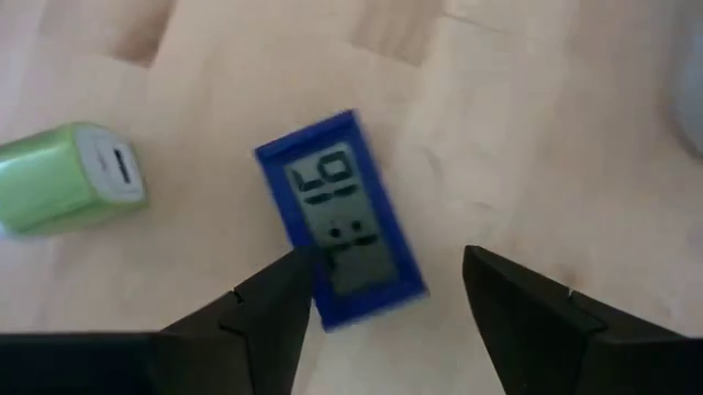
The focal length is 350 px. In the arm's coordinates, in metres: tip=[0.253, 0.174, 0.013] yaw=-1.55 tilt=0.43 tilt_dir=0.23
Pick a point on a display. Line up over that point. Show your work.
Display: pixel (342, 219)
Where the gripper would land: (387, 259)
Error right in the image ≈ -0.014 m
Error up in the image ≈ 0.012 m
Image right, in the arm's axes = (cos(yaw), sin(yaw)) = (cos(-1.55), sin(-1.55)) = (0.021, -1.000)
Image up, in the arm's axes = (-sin(yaw), cos(yaw)) = (1.000, 0.021)
Move = error right · image right + error up · image up = -0.014 · (0.021, -1.000) + 0.012 · (1.000, 0.021) = (0.012, 0.014) m
New position = tip + move = (0.253, 0.174) + (0.012, 0.014) = (0.265, 0.188) m
Distance to move = √(0.012² + 0.014²) = 0.018 m
Lined up already (within 0.02 m)? 0.018 < 0.02, so yes
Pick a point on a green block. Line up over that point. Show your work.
Green block: pixel (71, 175)
Where the gripper would land: (387, 259)
Error right in the image ≈ -0.093 m
Error up in the image ≈ 0.026 m
Image right, in the arm's axes = (cos(yaw), sin(yaw)) = (cos(-1.55), sin(-1.55)) = (0.021, -1.000)
Image up, in the arm's axes = (-sin(yaw), cos(yaw)) = (1.000, 0.021)
Move = error right · image right + error up · image up = -0.093 · (0.021, -1.000) + 0.026 · (1.000, 0.021) = (0.024, 0.094) m
New position = tip + move = (0.253, 0.174) + (0.024, 0.094) = (0.277, 0.268) m
Distance to move = √(0.024² + 0.094²) = 0.097 m
Lined up already (within 0.02 m)? 0.097 ≥ 0.02, so no
